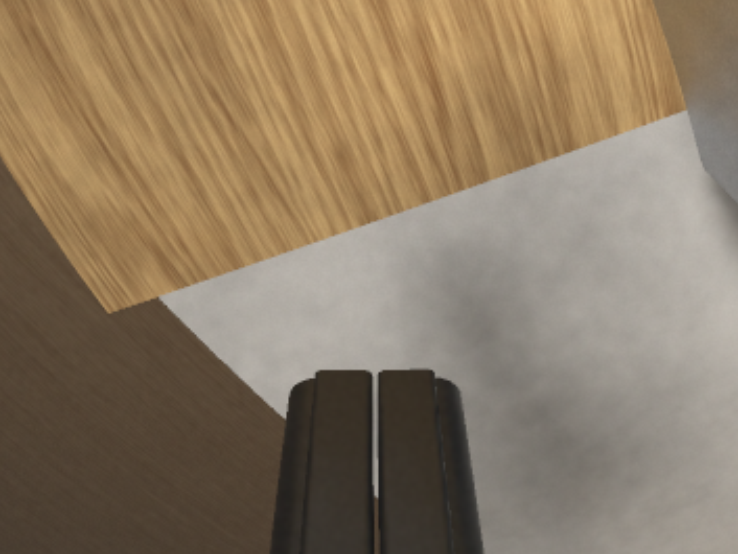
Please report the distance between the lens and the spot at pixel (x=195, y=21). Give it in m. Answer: around 0.154 m
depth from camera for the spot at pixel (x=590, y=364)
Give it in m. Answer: around 0.234 m
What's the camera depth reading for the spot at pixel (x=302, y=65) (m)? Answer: around 0.162 m
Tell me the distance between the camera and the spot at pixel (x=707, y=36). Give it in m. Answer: around 0.124 m
